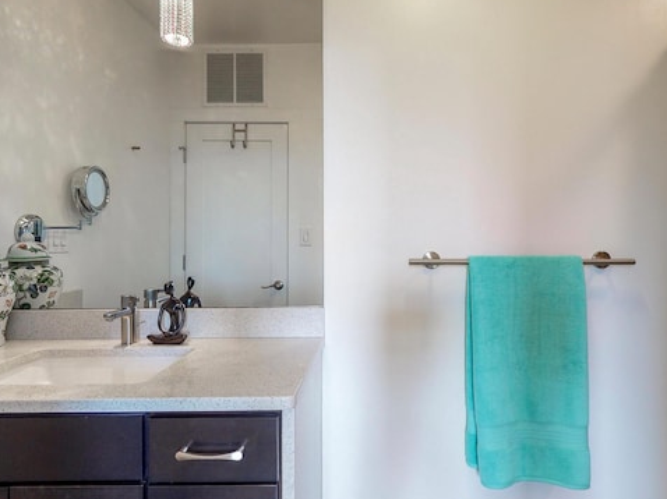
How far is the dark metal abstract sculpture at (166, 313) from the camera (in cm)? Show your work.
Edge pixels: (169, 281), (169, 344)
Actual span ≈ 20.7 cm
Span in pixels = 344 - 281 = 63 px
Focal length ≈ 400 px
Depth = focal length × actual span / span in pixels = 400 × 20.7 / 63 = 131.4 cm
